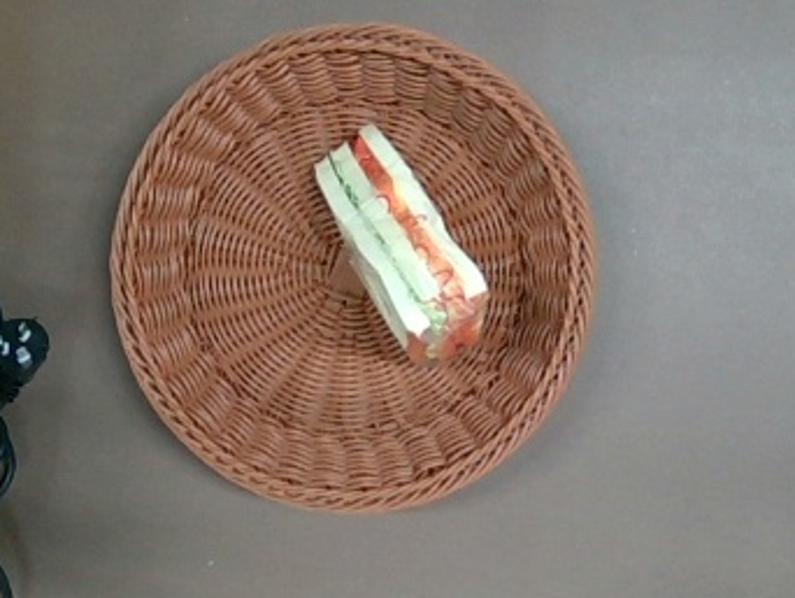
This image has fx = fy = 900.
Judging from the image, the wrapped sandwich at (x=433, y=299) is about 143 mm long.
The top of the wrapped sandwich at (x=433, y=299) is 92 mm above the table.
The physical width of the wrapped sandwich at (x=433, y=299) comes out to 57 mm.
